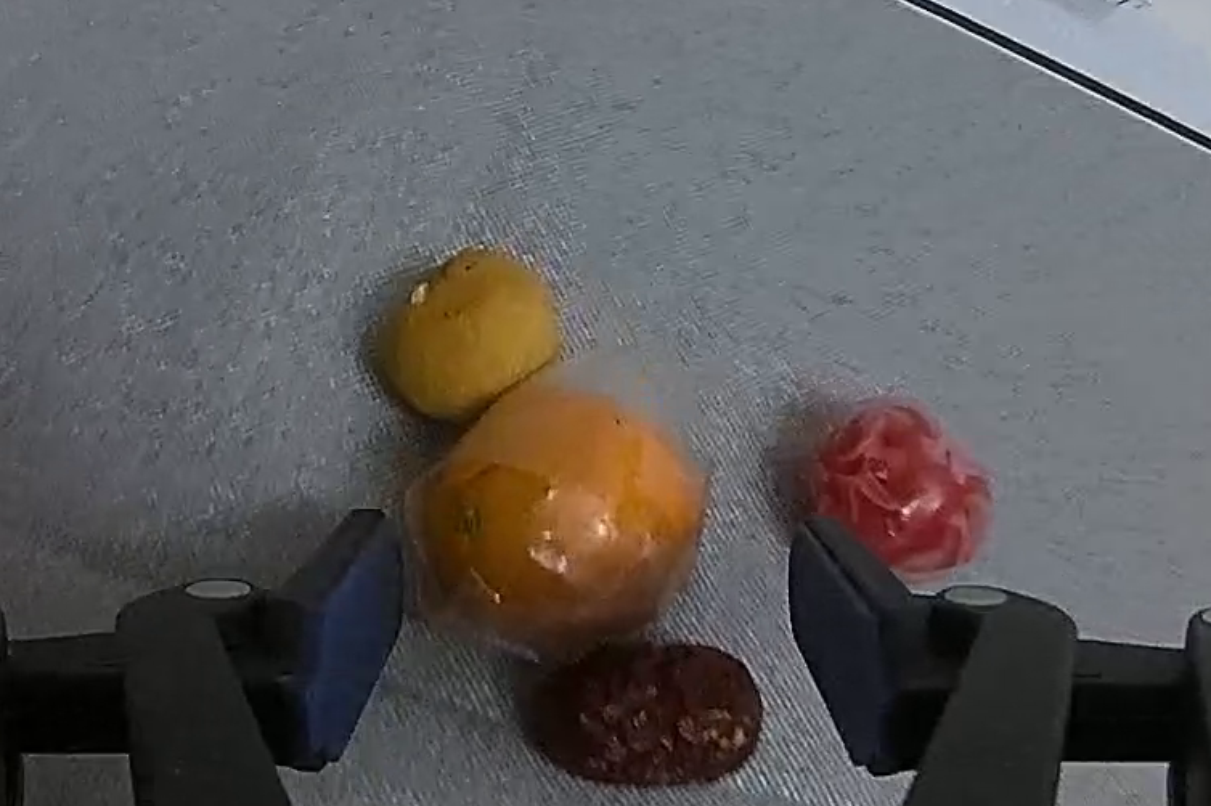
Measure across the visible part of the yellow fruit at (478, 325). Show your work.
Real size ~ 2.9 cm
Opposite edges: (391, 385), (543, 281)
Apparent size = sqrt((543 - 391)**2 + (385 - 281)**2) = 184 px
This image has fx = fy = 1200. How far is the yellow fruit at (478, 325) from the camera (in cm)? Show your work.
Distance from the camera = focal length * real size / apparent size = 1200 * 2.9 / 184 = 18.9 cm
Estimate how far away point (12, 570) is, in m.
0.157
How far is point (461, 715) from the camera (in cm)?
16.8
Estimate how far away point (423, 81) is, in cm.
23.5
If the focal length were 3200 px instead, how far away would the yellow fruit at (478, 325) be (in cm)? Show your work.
Distance from the camera = focal length * real size / apparent size = 3200 * 2.9 / 184 = 50.4 cm
